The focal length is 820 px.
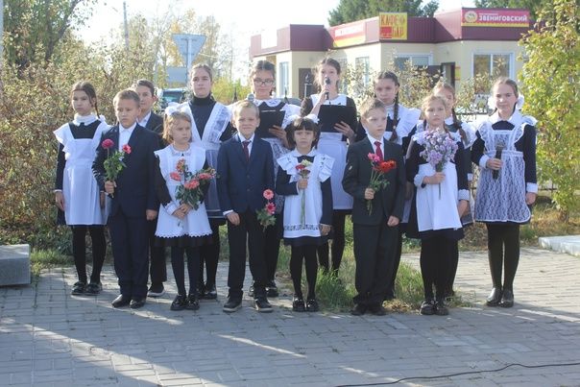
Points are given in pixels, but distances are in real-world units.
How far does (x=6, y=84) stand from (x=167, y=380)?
601 cm

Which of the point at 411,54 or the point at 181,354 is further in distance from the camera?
the point at 411,54

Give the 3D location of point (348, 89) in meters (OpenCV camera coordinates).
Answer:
(0.92, -1.64, 13.01)

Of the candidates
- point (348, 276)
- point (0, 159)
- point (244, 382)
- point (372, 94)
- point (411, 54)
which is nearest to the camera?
point (244, 382)

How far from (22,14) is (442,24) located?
2437cm

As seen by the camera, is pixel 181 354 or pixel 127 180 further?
pixel 127 180

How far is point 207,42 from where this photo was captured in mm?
57969

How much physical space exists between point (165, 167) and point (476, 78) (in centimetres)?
654

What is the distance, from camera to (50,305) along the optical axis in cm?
689

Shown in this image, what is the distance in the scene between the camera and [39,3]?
1568 cm

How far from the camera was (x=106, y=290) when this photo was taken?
7480 millimetres

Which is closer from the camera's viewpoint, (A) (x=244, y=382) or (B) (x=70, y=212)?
(A) (x=244, y=382)

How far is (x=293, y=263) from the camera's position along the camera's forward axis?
6.69 meters

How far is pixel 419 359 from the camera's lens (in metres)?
5.45

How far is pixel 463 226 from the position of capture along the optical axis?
22.4 ft

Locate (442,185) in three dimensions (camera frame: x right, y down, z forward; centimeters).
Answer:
(121, -6, 652)

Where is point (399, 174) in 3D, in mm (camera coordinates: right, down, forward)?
(872, -152, 6516)

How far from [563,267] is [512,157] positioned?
7.93 feet

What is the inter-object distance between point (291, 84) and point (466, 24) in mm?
9949

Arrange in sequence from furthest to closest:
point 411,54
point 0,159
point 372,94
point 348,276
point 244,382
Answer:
point 411,54, point 372,94, point 0,159, point 348,276, point 244,382

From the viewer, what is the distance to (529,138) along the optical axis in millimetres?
6848

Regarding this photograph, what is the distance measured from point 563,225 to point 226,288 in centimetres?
550

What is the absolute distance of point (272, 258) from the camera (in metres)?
7.16
